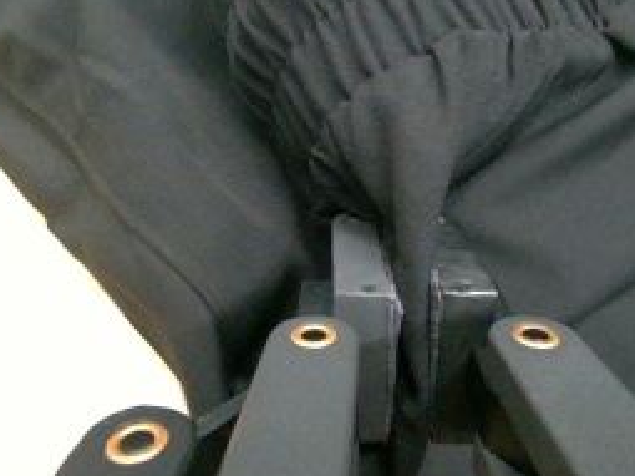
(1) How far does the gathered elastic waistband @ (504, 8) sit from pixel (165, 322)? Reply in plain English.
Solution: Looks like 3.9 inches.
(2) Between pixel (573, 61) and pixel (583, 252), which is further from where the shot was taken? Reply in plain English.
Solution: Pixel (583, 252) lies farther out.
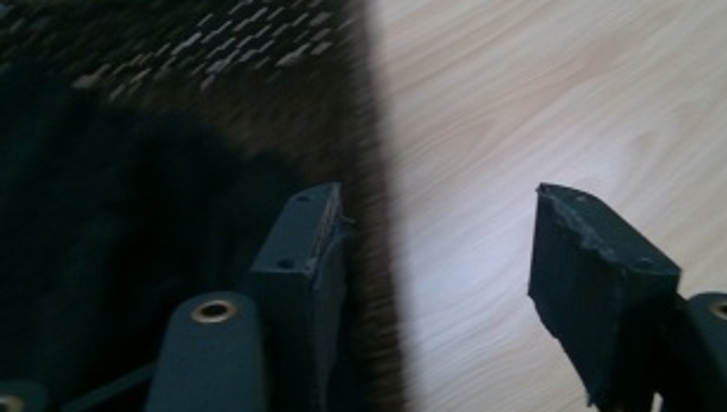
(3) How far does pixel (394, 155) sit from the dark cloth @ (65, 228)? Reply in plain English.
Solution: Looks like 6.8 inches.
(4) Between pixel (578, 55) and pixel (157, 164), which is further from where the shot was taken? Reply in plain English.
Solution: Pixel (578, 55) lies farther out.
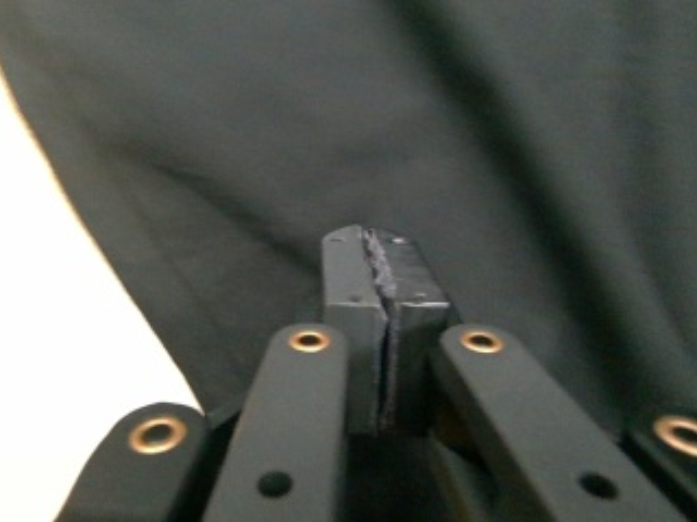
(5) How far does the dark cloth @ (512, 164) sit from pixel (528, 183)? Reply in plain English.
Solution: Looks like 0.4 inches.
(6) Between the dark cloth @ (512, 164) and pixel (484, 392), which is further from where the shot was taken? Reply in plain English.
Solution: The dark cloth @ (512, 164) lies farther out.
